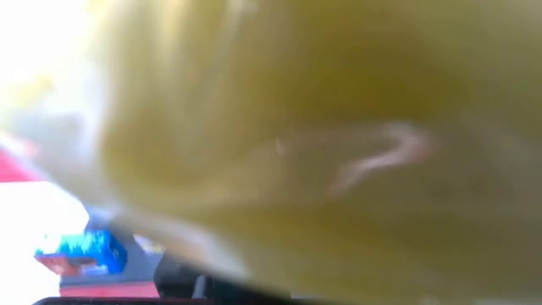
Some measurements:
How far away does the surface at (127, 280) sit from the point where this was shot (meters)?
0.587 m
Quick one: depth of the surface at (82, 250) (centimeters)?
54.1 cm
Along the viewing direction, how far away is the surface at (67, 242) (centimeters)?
53.9 cm
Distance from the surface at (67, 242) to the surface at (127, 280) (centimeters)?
14.2 cm
